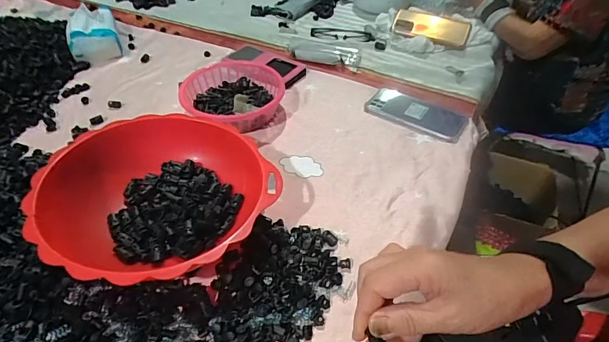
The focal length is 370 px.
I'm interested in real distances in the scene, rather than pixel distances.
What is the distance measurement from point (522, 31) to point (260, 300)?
0.877 meters

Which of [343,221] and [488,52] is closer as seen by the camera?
[343,221]

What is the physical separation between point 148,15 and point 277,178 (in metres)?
0.775

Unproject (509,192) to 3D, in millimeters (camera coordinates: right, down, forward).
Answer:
(599, 62, 1087)

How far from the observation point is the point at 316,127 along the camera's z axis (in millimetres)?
611

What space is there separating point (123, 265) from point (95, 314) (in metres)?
0.057

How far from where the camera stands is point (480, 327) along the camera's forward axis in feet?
0.875

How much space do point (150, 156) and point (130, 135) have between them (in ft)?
0.116

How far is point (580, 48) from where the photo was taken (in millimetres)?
824

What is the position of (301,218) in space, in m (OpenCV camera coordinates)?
(-0.004, 0.060, 0.472)

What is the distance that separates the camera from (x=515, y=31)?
87.9cm

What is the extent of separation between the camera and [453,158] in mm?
550

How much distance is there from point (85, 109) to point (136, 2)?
0.533 meters

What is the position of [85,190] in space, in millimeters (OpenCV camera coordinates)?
(-253, 22, 430)

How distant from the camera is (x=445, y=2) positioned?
97.6 cm

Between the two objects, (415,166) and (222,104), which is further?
(222,104)

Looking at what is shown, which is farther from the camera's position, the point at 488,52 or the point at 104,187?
the point at 488,52

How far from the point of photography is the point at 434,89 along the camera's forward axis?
2.401 feet

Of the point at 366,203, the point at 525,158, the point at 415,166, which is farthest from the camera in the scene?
the point at 525,158

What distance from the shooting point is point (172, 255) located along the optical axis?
0.412m

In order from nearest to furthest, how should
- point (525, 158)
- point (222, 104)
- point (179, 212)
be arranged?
point (179, 212), point (222, 104), point (525, 158)

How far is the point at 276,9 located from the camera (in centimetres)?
96.9

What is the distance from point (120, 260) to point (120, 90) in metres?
0.407
